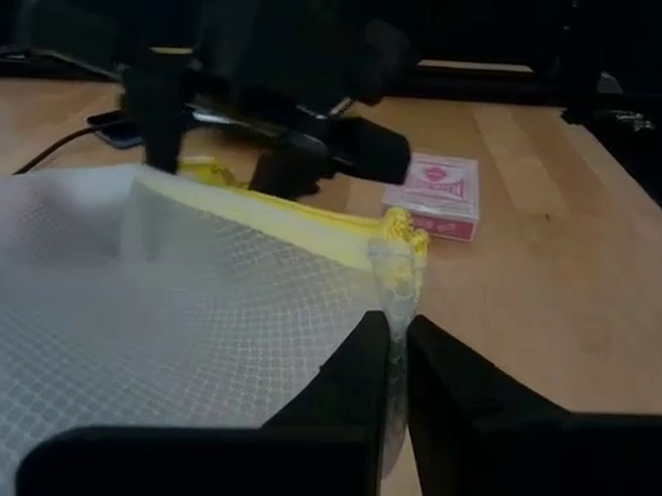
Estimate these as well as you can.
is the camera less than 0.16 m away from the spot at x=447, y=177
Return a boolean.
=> false
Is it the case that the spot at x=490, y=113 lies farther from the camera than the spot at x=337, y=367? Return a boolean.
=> true
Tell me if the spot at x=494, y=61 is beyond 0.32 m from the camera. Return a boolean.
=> true
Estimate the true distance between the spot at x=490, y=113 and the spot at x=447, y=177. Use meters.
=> 0.213
